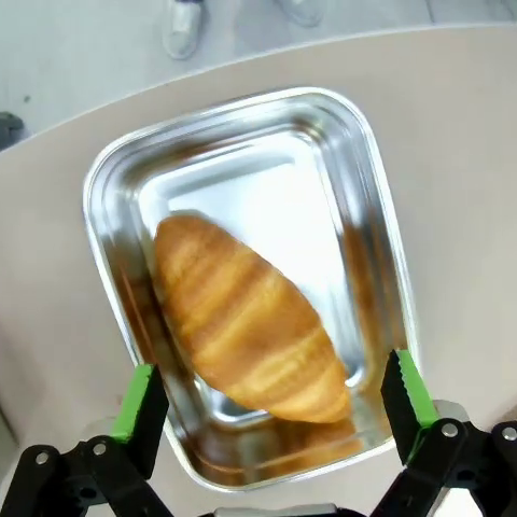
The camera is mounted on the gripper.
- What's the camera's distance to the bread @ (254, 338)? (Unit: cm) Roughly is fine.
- Roughly 18 centimeters from the viewpoint.
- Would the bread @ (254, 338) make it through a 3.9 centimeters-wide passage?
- No
